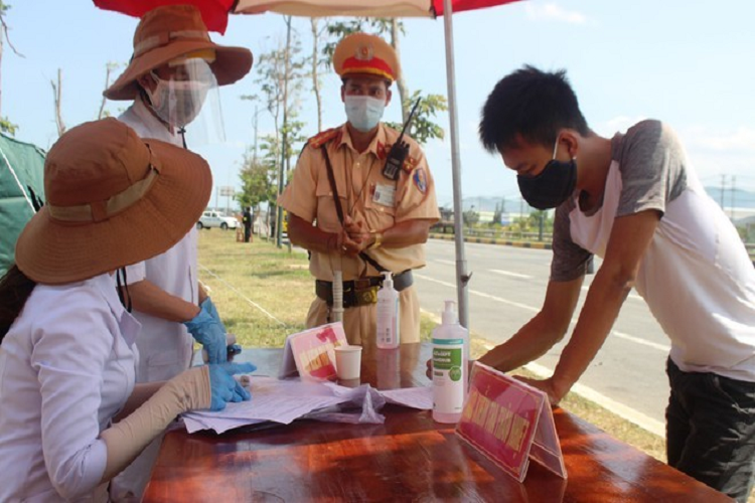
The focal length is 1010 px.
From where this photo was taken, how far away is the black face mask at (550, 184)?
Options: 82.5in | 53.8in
82.5in

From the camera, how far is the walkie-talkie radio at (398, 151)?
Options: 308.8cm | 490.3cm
308.8cm

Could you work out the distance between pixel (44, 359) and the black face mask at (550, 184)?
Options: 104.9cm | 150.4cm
104.9cm

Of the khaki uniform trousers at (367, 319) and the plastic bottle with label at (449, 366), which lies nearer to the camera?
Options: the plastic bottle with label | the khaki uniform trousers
the plastic bottle with label

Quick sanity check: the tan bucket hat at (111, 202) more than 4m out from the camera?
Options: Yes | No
No

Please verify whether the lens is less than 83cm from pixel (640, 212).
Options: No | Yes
No

